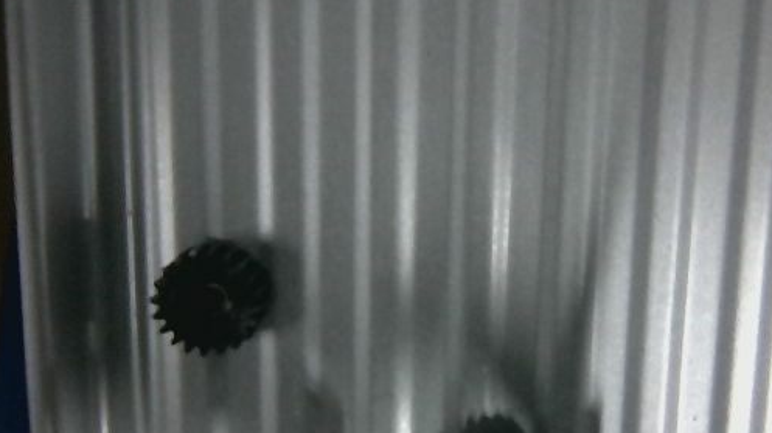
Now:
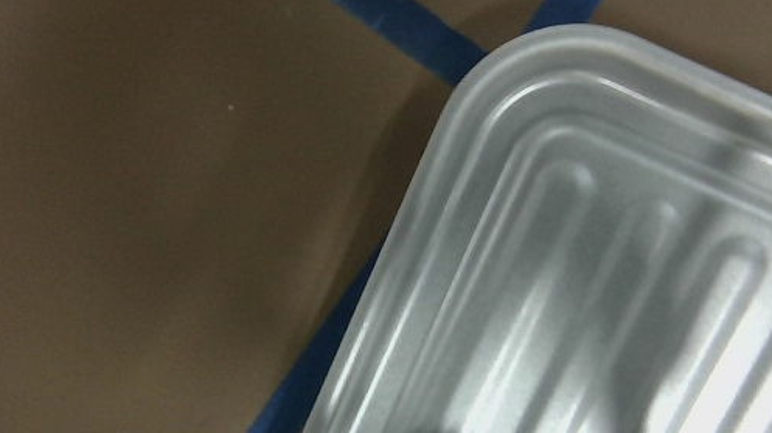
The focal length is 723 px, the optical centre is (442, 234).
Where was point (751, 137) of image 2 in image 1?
out of view
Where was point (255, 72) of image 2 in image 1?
out of view
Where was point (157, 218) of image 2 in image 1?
out of view
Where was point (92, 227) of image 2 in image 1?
out of view
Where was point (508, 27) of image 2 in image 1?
out of view
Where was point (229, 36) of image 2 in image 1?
out of view
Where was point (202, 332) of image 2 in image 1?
out of view
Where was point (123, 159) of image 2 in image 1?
out of view
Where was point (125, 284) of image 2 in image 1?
out of view
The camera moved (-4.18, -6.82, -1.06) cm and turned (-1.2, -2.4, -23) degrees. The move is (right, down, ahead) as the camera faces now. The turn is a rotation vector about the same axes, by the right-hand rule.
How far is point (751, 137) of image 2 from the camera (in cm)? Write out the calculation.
Match in image 1: out of view, so can't triangulate
Estimated depth: about 14.7 cm
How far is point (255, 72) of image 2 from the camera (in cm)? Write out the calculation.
Match in image 1: out of view, so can't triangulate
Estimated depth: about 15.4 cm
